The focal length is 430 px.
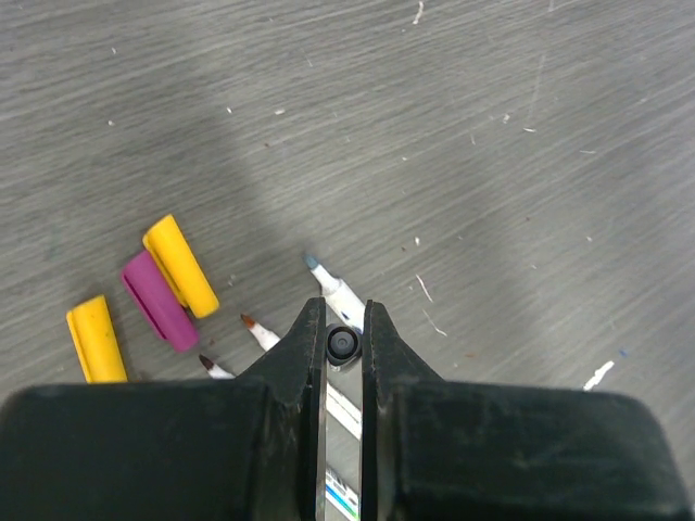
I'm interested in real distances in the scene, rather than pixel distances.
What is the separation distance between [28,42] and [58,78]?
0.014 m

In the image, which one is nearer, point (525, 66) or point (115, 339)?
point (115, 339)

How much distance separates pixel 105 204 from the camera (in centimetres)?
16.4

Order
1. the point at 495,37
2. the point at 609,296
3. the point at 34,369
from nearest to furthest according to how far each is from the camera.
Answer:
the point at 34,369
the point at 495,37
the point at 609,296

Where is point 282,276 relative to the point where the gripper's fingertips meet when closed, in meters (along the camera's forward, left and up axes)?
(0.044, 0.027, 0.011)

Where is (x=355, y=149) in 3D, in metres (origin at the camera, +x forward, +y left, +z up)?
(0.201, -0.004, 0.053)

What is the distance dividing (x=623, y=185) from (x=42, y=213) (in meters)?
0.316

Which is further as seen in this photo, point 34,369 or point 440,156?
point 440,156

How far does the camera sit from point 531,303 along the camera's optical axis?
25.1 centimetres

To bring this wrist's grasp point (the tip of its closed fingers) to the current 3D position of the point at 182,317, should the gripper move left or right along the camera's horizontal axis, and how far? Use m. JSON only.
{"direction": "left", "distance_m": 0.064}

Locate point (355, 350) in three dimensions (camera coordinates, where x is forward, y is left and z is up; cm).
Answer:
(12.5, -0.2, -2.6)

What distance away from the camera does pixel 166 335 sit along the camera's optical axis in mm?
169

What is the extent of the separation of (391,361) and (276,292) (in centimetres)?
11.0

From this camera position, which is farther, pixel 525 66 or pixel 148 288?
pixel 525 66

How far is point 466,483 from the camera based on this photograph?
3.3 centimetres

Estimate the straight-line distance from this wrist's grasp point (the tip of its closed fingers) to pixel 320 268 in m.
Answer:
0.046

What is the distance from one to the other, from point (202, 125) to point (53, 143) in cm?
5.4

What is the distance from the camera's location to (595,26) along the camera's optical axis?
0.830 feet

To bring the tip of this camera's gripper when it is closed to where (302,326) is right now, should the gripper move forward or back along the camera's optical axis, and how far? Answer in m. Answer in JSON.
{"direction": "back", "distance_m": 0.034}

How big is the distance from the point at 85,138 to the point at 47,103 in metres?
0.016

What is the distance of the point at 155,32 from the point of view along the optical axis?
0.543ft

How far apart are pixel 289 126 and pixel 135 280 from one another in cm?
9.1

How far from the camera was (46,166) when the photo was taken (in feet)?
0.511

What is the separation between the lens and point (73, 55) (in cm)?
15.6

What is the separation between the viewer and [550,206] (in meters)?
0.251

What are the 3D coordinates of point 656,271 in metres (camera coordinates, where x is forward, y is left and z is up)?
(0.293, -0.214, -0.007)

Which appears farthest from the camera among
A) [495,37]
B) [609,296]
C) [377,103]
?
[609,296]
